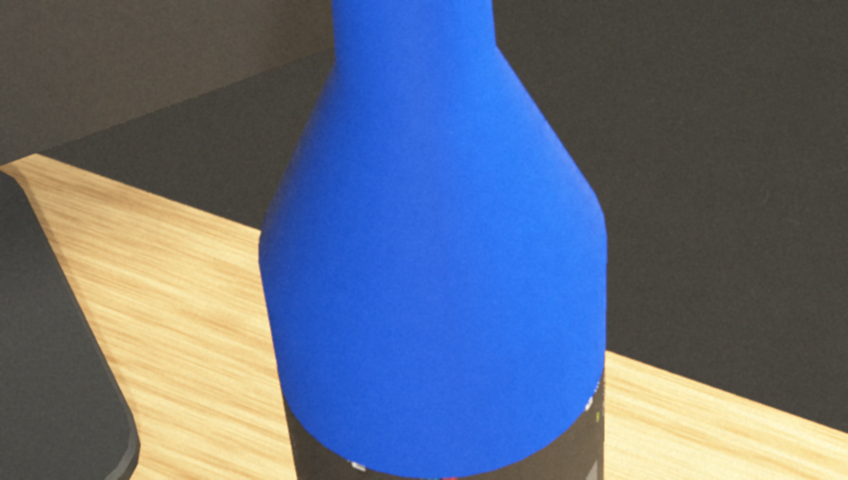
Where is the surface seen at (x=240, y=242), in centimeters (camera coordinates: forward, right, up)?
(67.9, -6.5, -0.1)

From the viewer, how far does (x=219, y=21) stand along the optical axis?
600 mm

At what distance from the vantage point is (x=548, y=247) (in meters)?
0.39

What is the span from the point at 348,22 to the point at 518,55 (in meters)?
1.62

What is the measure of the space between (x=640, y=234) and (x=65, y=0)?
4.121 feet

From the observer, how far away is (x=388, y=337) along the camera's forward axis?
38.7cm

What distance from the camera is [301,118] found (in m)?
1.93

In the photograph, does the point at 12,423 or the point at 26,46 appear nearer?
the point at 26,46

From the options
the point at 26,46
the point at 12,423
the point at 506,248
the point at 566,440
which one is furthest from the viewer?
the point at 12,423

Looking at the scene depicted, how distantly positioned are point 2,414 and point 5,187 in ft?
0.35

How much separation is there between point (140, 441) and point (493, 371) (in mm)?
253

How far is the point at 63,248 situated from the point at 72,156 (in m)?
1.25

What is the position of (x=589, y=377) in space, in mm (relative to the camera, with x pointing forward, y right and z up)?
(422, 37, -30)

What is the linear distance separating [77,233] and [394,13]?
1.176 ft

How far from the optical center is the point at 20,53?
574 millimetres

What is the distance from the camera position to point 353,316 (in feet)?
1.27

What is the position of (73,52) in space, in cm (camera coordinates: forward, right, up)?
(58.3, -10.7, 5.7)

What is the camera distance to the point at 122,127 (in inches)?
76.10

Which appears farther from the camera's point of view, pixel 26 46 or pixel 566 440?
pixel 26 46

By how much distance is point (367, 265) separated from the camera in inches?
15.07

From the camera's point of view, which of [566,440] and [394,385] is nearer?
[394,385]

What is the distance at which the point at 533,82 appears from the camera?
1.94 m

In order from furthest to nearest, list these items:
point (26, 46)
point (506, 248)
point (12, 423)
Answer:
point (12, 423) > point (26, 46) > point (506, 248)
